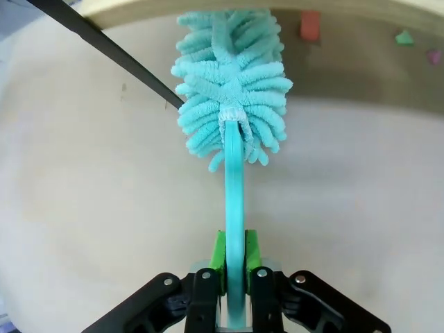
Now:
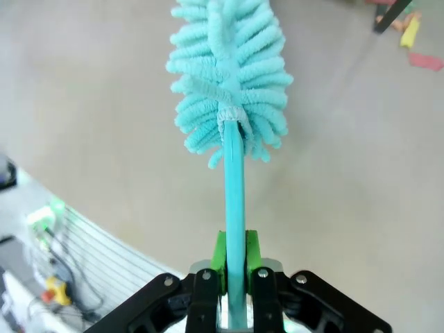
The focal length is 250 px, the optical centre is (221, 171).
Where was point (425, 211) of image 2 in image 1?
out of view
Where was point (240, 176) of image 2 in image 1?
moved
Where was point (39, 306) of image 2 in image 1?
out of view
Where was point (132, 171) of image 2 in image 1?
out of view
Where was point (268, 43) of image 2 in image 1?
moved
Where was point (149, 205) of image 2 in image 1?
out of view
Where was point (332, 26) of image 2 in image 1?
out of view
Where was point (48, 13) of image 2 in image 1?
[86, 188]
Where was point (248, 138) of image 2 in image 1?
moved
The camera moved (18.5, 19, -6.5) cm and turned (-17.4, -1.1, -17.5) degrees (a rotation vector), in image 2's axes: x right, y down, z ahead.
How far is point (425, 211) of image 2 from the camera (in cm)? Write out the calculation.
Same point in image 1: out of view, so can't triangulate
Depth ~ 23.5 cm
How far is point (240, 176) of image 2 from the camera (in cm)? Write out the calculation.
Same point in image 1: it moved, so can't triangulate
Depth ~ 11.9 cm
